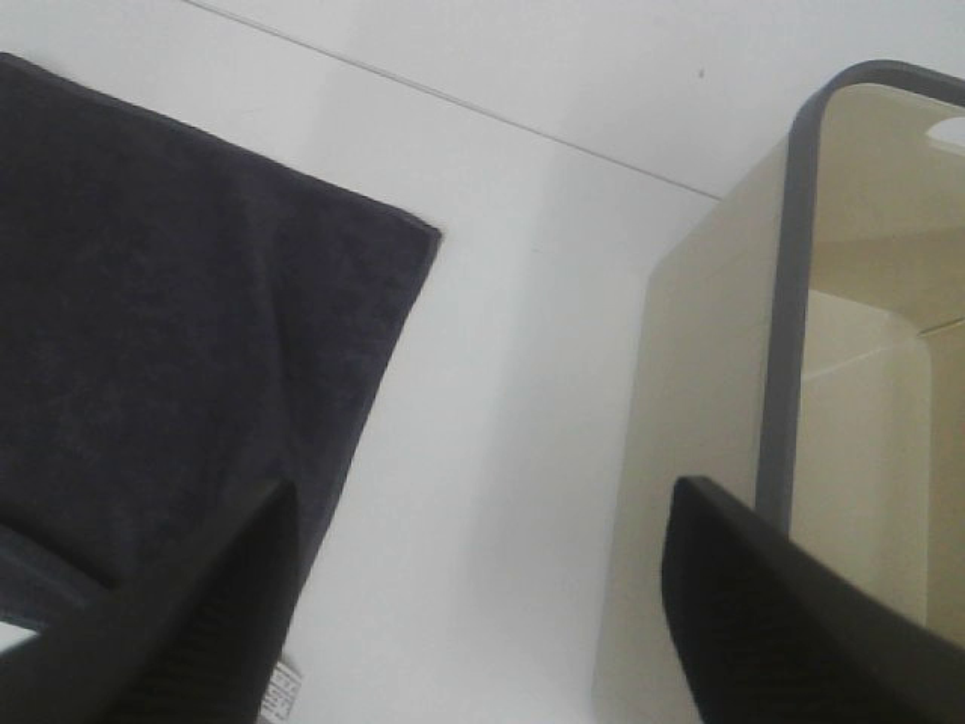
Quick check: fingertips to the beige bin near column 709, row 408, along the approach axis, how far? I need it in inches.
9.1
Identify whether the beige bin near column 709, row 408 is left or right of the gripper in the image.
right
